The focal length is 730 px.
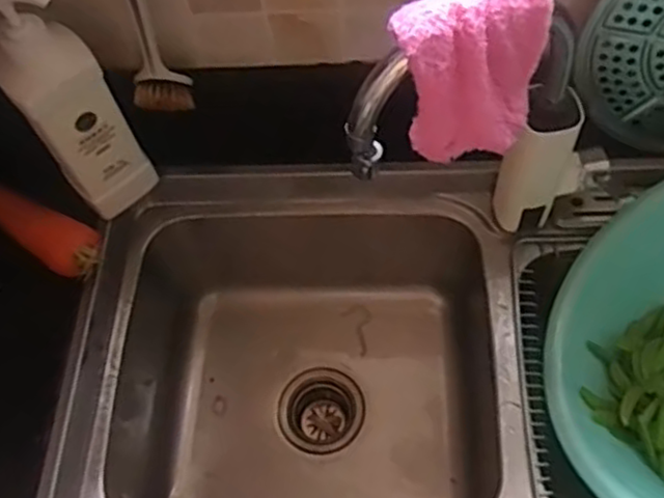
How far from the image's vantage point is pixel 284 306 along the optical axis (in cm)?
99.6

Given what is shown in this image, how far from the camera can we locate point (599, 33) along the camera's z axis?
70.2 centimetres

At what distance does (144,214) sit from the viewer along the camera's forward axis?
848 millimetres

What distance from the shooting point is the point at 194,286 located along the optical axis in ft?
3.312

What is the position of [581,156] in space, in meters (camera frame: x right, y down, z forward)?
(0.260, -0.097, 0.749)

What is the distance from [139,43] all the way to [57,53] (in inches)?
4.27

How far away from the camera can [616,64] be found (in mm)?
731

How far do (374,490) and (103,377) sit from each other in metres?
0.366

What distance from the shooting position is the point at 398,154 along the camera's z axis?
2.663 ft

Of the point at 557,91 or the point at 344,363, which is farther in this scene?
the point at 344,363

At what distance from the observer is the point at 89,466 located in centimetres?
73.1

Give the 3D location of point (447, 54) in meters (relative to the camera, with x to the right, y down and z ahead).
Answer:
(0.078, -0.131, 0.484)

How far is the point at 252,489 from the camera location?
3.048 ft

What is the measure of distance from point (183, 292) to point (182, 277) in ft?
0.073

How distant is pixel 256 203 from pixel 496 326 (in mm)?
312

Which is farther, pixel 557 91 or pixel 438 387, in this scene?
pixel 438 387

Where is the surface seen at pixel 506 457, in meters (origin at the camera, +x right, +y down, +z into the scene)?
(0.170, 0.199, 0.714)

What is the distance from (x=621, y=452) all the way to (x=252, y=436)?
0.448 metres

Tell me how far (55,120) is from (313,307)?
0.445 metres

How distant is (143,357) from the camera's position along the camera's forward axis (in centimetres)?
99.9
